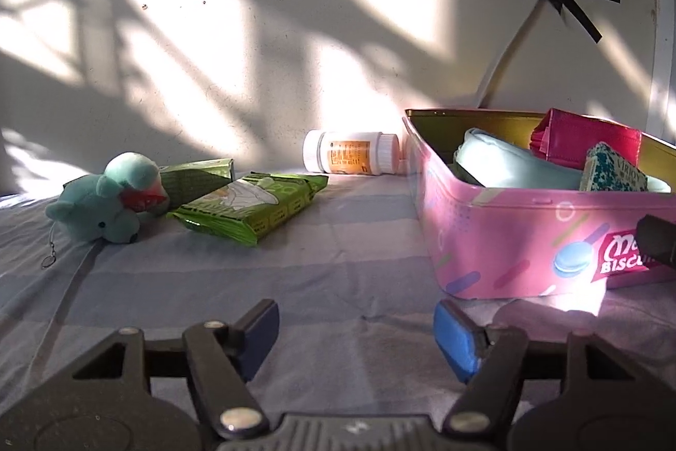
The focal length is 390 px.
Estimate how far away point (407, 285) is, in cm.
24.1
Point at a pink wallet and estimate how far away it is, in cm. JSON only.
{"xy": [564, 136], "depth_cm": 29.7}
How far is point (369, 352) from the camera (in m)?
0.189
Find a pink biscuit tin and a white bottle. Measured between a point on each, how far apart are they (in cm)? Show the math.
Pink biscuit tin: pixel (494, 243), depth ≈ 20.5 cm
White bottle: pixel (328, 152), depth ≈ 43.4 cm
Gap across the image ≈ 14.0 cm
Depth gap = 43.4 - 20.5 = 22.9 cm
Total distance = √(gap across the image² + depth gap²) = √(14.0² + 22.9²) = 26.8 cm
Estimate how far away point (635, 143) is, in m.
0.281
